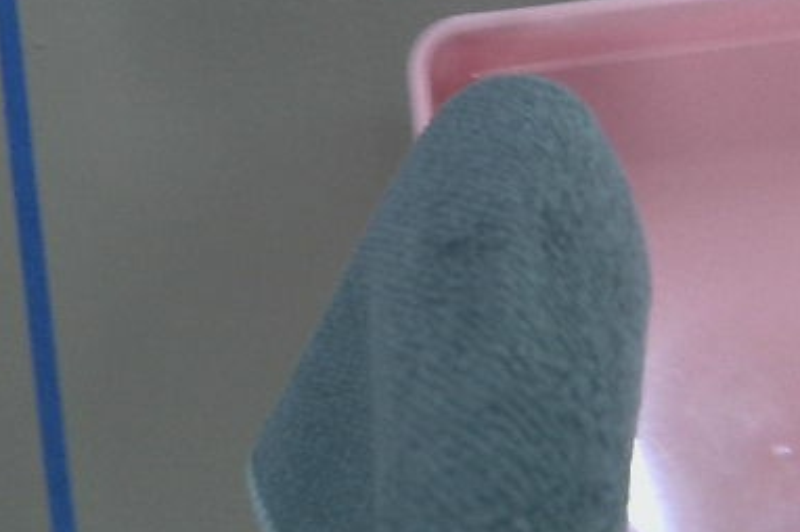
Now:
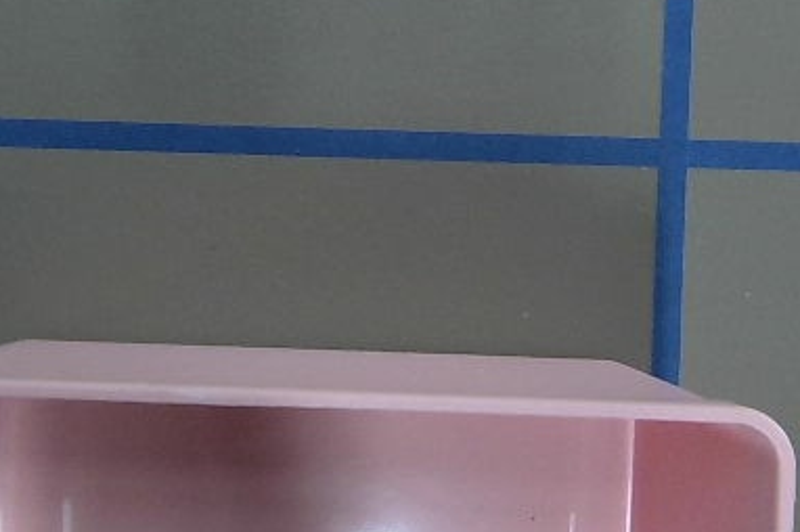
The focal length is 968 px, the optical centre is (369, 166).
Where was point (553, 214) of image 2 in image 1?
out of view
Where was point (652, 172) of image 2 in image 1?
out of view
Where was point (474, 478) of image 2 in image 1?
out of view
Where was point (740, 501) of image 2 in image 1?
out of view
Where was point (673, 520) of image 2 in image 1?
out of view
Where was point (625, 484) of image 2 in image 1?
out of view
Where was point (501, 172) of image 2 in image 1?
out of view
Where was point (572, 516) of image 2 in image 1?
out of view
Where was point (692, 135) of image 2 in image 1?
out of view
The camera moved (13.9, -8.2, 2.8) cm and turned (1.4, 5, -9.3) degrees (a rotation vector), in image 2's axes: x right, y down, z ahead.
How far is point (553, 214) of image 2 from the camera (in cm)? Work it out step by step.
Match in image 1: out of view, so can't triangulate
Estimated depth ≈ 34.2 cm
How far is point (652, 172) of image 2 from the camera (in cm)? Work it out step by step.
Match in image 1: out of view, so can't triangulate
Estimated depth ≈ 34.2 cm
